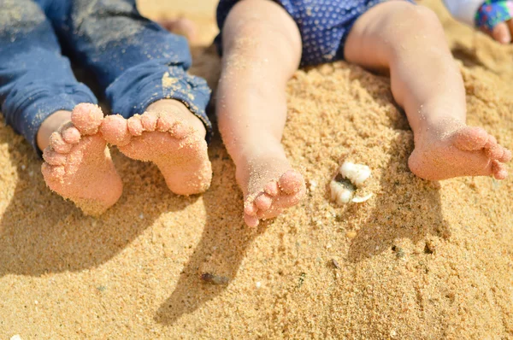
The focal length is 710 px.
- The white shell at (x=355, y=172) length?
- about 35 millimeters
